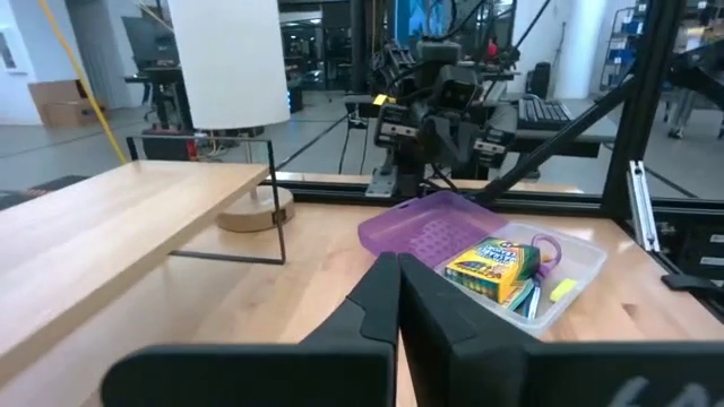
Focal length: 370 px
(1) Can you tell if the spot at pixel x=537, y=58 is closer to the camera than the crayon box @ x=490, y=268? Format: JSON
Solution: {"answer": false}
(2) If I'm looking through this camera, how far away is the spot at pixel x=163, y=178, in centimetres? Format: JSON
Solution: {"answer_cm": 43.4}
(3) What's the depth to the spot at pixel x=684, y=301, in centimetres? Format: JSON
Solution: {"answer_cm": 42.8}
